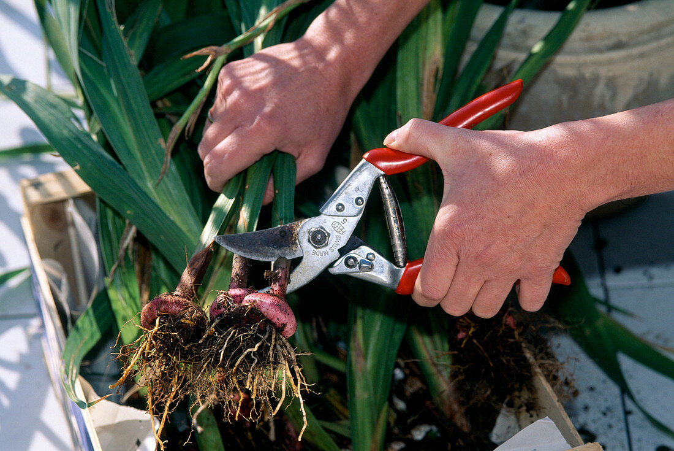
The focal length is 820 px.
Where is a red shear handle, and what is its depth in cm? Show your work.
Pixel: (417, 265)
Opposite edges: (401, 277), (570, 277)
Span in the image = 570 − 401 = 169 px
Actual span ≈ 10.9 cm
Distance from the camera = focal length × actual span ÷ span in the image = 820 × 10.9 ÷ 169 = 52.9 cm
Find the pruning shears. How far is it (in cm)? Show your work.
Pixel: (350, 209)
Opposite edges: (250, 258), (519, 90)
Span in the image = √((519 − 250)² + (258 − 90)²) = 317 px
Actual span ≈ 20.1 cm
Distance from the camera = focal length × actual span ÷ span in the image = 820 × 20.1 ÷ 317 = 52.0 cm
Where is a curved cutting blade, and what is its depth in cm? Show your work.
Pixel: (265, 242)
Opposite edges: (216, 242), (298, 241)
Span in the image = √((298 − 216)² + (242 − 241)²) = 82 px
Actual span ≈ 5.0 cm
Distance from the camera = focal length × actual span ÷ span in the image = 820 × 5.0 ÷ 82 = 50.0 cm
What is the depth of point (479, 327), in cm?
61.1
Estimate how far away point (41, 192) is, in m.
0.72
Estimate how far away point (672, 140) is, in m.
0.45
